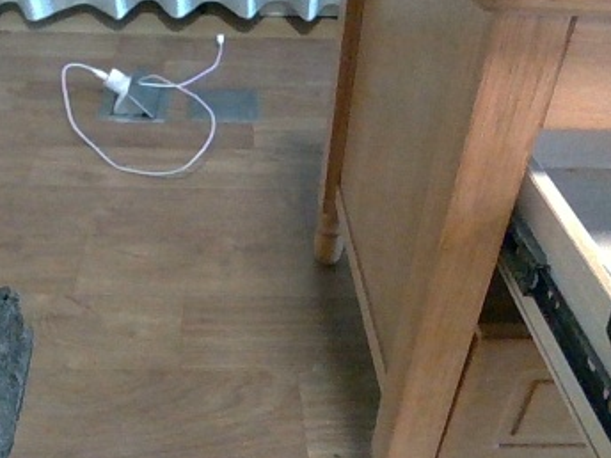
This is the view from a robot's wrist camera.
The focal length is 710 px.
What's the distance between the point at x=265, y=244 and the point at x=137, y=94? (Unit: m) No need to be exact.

0.47

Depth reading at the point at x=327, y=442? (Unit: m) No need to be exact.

0.72

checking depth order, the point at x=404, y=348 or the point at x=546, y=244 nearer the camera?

point at x=546, y=244

